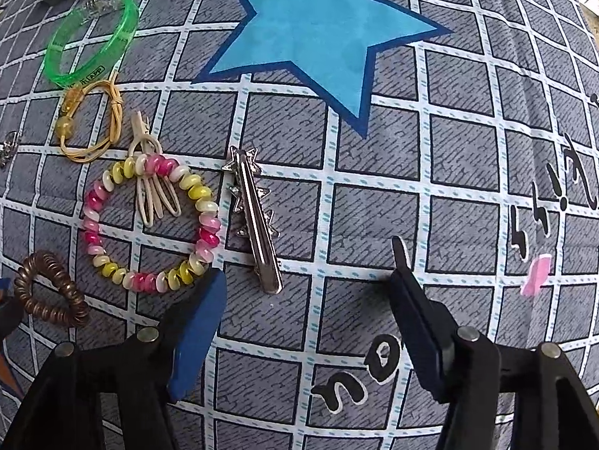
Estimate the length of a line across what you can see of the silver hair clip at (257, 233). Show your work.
Actual size: about 6.2 cm
Opposite edges: (239, 148), (271, 293)
Size in the image = sqrt((271 - 239)^2 + (293 - 148)^2) = 148 px
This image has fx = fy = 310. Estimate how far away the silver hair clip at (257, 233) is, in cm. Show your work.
Depth = focal length * actual size / size in the image = 310 * 6.2 / 148 = 13.0 cm
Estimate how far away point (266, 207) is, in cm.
13.0
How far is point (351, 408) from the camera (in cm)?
11.4
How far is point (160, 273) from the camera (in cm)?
11.9
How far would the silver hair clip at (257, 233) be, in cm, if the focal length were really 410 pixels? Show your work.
Depth = focal length * actual size / size in the image = 410 * 6.2 / 148 = 17.2 cm
